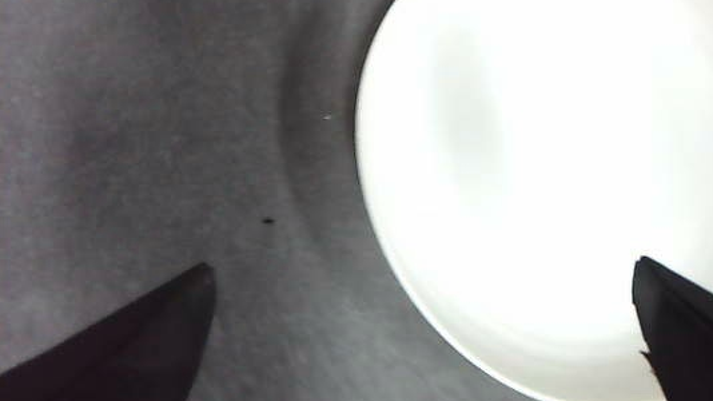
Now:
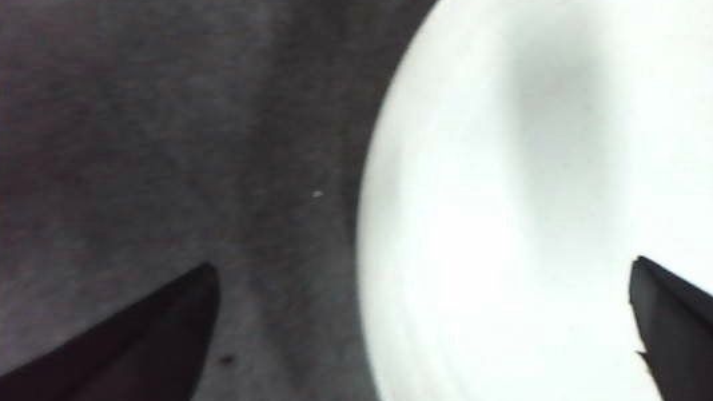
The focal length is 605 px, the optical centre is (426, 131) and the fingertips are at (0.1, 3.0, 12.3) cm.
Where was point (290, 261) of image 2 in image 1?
[310, 159]
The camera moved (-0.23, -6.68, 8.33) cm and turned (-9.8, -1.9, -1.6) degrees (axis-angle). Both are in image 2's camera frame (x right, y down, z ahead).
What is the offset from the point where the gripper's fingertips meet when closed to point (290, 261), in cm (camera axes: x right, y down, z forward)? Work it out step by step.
Match in image 1: (310, 159)
Lens distortion: small
Without the rotation = (310, 159) rotated by (9.8, 1.9, 1.6) degrees = (331, 52)
Shift in y = 52 − 261 = -209 px
Pixels from centre = 52 − 131 = -79 px
Depth = (focal length × move down − pixels from centre × move ahead) ÷ shift = (605 × (-6.68) − (-79) × 8.33) ÷ (-209) = (-4041.4 − (-658.07)) ÷ (-209) = -3383.33 ÷ (-209) = 16.2 cm
Right of the camera = (x − centre x) × depth ÷ focal length = (290 − 426) × 16.2 ÷ 605 = -3.6 cm
Down from the camera = (y − centre y) × depth ÷ focal length = (261 − 131) × 16.2 ÷ 605 = 3.5 cm
From the fingertips = (right, down, depth) − fingertips = (-3.6, 3.5, 16.2) − (0.1, 3.0, 12.3) = (-3.7, 0.5, 3.9) cm
Is that point where the fingertips would close? no
